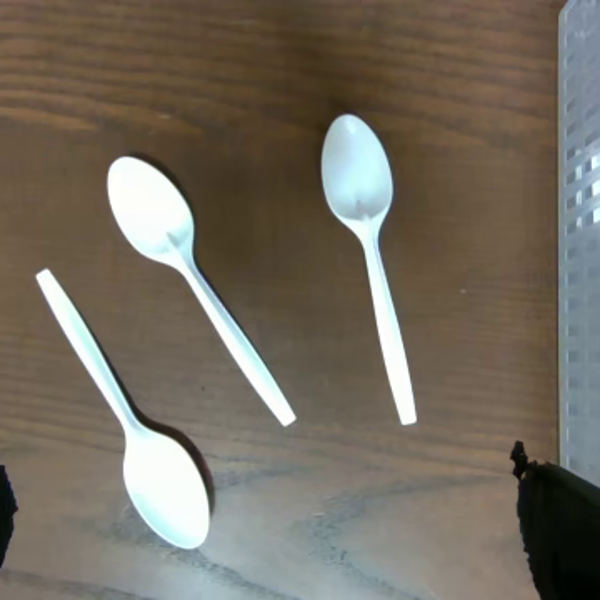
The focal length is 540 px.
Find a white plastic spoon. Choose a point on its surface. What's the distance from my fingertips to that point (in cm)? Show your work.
Where the fingertips would meet: pixel (254, 493), depth ≈ 9.5 cm
White plastic spoon: pixel (357, 174), depth ≈ 29.4 cm
Forward = object depth - fingertip depth = 29.4 - 9.5 = 19.9 cm
Right of the fingertips ≈ 5.4 cm
Down from the fingertips ≈ -10.3 cm
Distance = sqrt(forward^2 + right^2 + down^2) = sqrt(19.9^2 + 5.4^2 + (-10.3)^2) = 23.0 cm
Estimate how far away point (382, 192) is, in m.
0.295
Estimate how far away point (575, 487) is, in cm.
8.1
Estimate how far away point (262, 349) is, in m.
0.297
